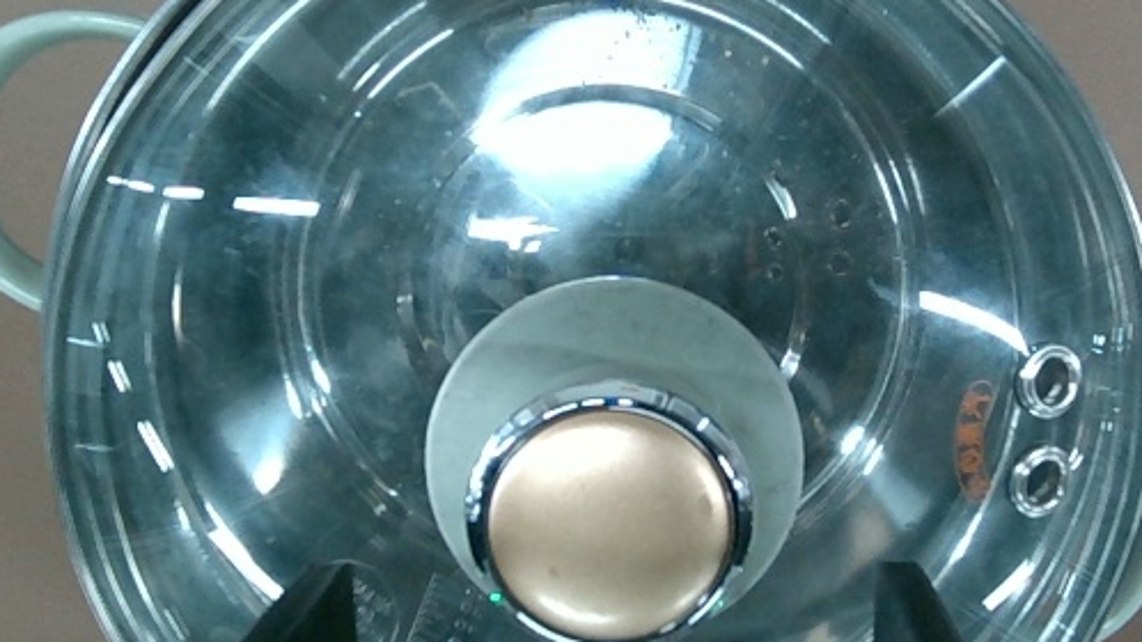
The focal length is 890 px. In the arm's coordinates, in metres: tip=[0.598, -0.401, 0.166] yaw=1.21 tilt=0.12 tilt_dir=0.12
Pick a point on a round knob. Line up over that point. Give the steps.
Round knob: pixel (608, 514)
Going straight down, the gripper lands at: (616, 582)
Error right in the picture ~ 0.000 m
Error up in the picture ~ 0.026 m
Picture right, in the arm's axes = (cos(yaw), sin(yaw)) = (cos(1.21), sin(1.21)) = (0.353, 0.936)
Picture up, in the arm's axes = (-sin(yaw), cos(yaw)) = (-0.936, 0.353)
Move = error right * picture right + error up * picture up = 0.000 * (0.353, 0.936) + 0.026 * (-0.936, 0.353) = (-0.024, 0.009) m
Goal = tip + move = (0.598, -0.401) + (-0.024, 0.009) = (0.574, -0.392) m
Length of the move = sqrt((-0.024)**2 + 0.009**2) = 0.026 m
Lined up already (within 0.02 m)? 0.026 >= 0.02, so no
